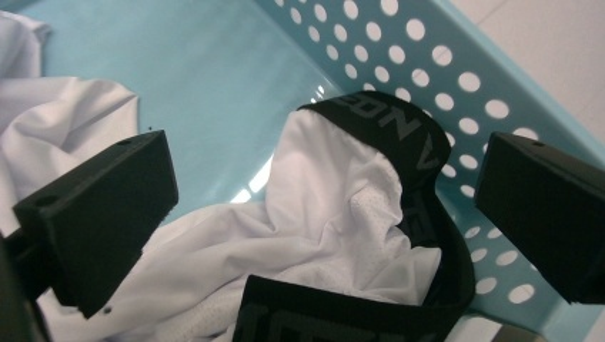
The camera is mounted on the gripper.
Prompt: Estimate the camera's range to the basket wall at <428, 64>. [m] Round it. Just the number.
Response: 0.13

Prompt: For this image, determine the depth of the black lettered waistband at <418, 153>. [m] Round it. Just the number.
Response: 0.14

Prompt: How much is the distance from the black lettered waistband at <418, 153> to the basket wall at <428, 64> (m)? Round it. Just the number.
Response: 0.04

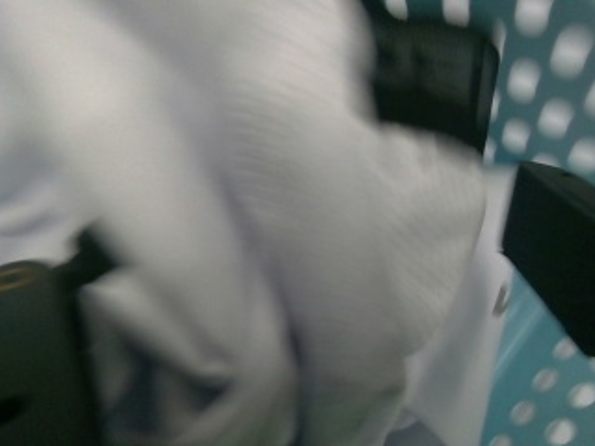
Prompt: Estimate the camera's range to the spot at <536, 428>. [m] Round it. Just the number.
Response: 0.16

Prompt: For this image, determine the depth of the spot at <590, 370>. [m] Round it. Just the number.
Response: 0.16

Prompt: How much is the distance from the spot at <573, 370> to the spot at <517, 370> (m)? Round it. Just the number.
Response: 0.03

